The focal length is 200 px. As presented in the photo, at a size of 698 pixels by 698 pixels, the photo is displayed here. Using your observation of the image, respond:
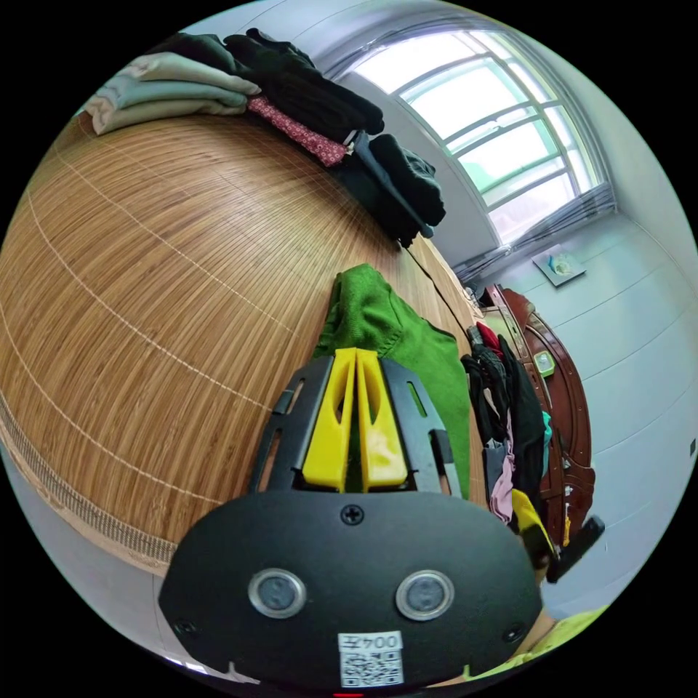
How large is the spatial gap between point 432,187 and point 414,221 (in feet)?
0.39

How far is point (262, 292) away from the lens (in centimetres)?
18.0

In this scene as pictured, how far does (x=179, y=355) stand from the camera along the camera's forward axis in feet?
0.36

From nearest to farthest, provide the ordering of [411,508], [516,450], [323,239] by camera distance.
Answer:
[411,508]
[323,239]
[516,450]

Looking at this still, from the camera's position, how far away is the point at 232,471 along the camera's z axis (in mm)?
107

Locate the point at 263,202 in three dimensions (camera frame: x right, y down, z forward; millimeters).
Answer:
(-125, -217, 226)

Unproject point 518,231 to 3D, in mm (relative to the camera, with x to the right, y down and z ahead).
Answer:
(2200, -1650, 1863)

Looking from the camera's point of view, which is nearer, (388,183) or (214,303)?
(214,303)

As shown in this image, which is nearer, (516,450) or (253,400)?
(253,400)

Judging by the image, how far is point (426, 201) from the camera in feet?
1.52

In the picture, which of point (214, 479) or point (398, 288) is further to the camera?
point (398, 288)

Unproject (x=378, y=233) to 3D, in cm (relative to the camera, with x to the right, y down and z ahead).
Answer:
(7.4, -34.6, 51.7)

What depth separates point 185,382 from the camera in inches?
4.20

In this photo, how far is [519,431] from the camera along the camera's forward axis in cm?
62.4

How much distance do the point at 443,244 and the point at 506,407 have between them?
226.8 cm

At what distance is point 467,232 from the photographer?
2008 mm

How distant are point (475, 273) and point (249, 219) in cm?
289.6

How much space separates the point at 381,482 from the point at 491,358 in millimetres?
915

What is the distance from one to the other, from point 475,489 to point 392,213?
2.653 feet

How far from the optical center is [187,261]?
130 mm

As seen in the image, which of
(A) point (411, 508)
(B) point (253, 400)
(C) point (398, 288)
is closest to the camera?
(A) point (411, 508)

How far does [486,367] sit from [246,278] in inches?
34.47

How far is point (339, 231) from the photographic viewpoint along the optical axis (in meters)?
0.35
